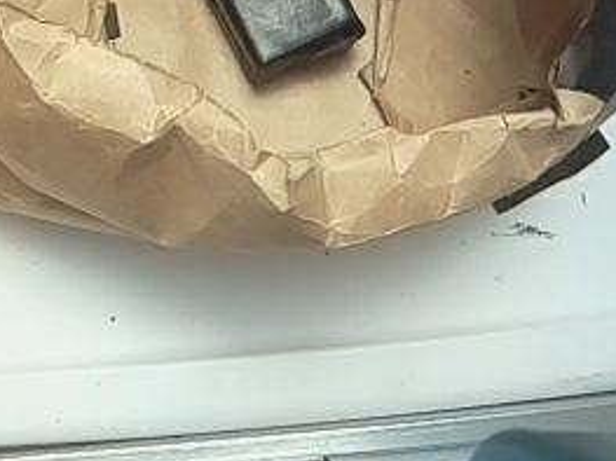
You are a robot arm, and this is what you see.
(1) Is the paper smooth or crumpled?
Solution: Crumpled
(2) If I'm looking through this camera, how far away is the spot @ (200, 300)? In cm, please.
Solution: Approximately 28.7cm.
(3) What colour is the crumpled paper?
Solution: Brown
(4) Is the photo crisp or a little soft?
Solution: A little soft
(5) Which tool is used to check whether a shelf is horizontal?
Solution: A spirit level
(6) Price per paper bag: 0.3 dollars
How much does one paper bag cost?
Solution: One paper bag costs 0.3 dollars.
